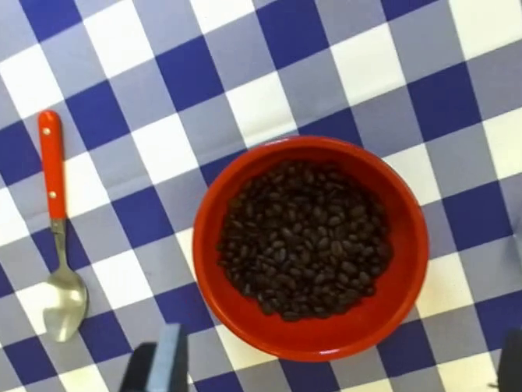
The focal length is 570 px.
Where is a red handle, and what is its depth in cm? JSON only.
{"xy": [51, 139], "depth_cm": 45.1}
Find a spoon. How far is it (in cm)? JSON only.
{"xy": [62, 316], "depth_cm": 51.3}
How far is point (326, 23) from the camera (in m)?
0.400
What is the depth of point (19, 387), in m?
0.550
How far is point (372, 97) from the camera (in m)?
0.410
